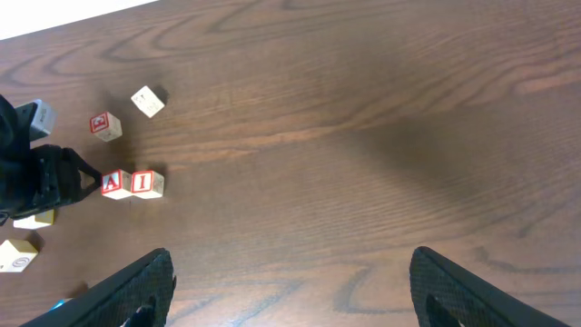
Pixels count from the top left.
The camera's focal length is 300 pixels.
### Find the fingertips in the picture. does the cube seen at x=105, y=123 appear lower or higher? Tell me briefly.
The cube seen at x=105, y=123 is higher in the picture.

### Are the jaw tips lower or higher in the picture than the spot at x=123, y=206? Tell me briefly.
In the picture, the jaw tips appear lower than the spot at x=123, y=206.

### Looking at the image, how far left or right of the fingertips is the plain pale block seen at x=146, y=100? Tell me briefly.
It's 8.4in left.

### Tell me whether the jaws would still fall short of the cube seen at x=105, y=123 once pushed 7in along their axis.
yes

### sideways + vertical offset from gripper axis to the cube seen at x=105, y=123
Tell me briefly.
Move 10.7in left and 2.3in down.

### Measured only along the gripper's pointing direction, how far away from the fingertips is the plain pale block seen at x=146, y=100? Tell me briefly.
14.4in.

